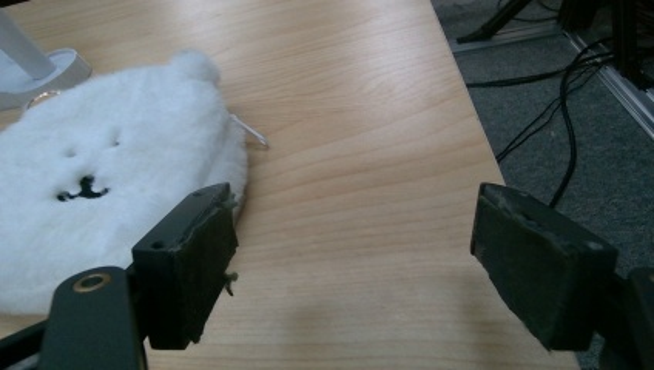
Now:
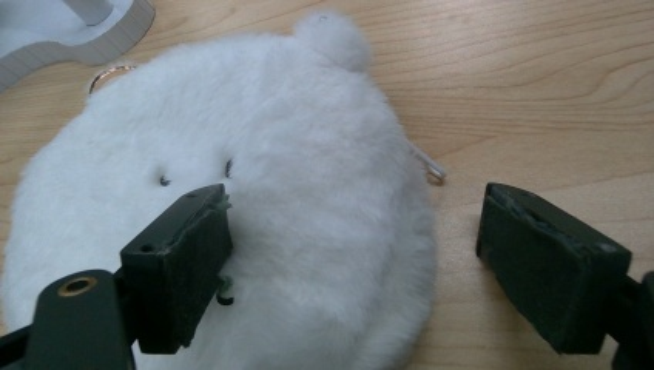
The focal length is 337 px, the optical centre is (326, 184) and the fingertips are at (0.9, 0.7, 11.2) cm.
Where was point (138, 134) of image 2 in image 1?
[58, 132]
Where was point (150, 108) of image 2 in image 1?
[70, 112]
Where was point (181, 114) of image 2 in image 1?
[91, 113]
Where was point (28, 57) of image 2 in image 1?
out of view
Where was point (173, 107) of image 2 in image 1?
[86, 109]
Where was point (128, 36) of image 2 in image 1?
[66, 84]
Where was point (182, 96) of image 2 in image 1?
[93, 102]
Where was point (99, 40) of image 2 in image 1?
[42, 89]
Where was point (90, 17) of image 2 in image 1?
[36, 74]
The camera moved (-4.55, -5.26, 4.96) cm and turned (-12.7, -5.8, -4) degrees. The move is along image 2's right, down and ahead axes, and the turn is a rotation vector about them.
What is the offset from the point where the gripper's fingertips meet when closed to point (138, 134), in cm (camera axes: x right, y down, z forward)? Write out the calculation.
In image 1: (58, 132)
Lens distortion: small
Without the rotation = (58, 132) rotated by (12.7, 5.8, 4) degrees = (102, 41)
Shift in y = 41 − 134 = -93 px
Pixels from centre = 41 − 184 = -143 px
Depth = (focal length × move down − pixels from centre × move ahead) ÷ shift = (337 × (-5.26) − (-143) × 4.96) ÷ (-93) = (-1772.62 − (-709.28)) ÷ (-93) = -1063.34 ÷ (-93) = 11.4 cm
Right of the camera = (x − centre x) × depth ÷ focal length = (138 − 326) × 11.4 ÷ 337 = -6.4 cm
Down from the camera = (y − centre y) × depth ÷ focal length = (134 − 184) × 11.4 ÷ 337 = -1.7 cm
Offset = (right, down, depth) − fingertips = (-6.4, -1.7, 11.4) − (0.9, 0.7, 11.2) = (-7.3, -2.4, 0.2) cm
Between the fingers? no
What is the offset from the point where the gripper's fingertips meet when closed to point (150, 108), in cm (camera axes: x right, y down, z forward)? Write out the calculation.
In image 1: (70, 112)
Lens distortion: small
Without the rotation = (70, 112) rotated by (12.7, 5.8, 4) degrees = (111, 20)
Shift in y = 20 − 108 = -88 px
Pixels from centre = 20 − 184 = -164 px
Depth = (focal length × move down − pixels from centre × move ahead) ÷ shift = (337 × (-5.26) − (-164) × 4.96) ÷ (-88) = (-1772.62 − (-813.44)) ÷ (-88) = -959.18 ÷ (-88) = 10.9 cm
Right of the camera = (x − centre x) × depth ÷ focal length = (150 − 326) × 10.9 ÷ 337 = -5.7 cm
Down from the camera = (y − centre y) × depth ÷ focal length = (108 − 184) × 10.9 ÷ 337 = -2.5 cm
Offset = (right, down, depth) − fingertips = (-5.7, -2.5, 10.9) − (0.9, 0.7, 11.2) = (-6.6, -3.2, -0.3) cm
Between the fingers? no
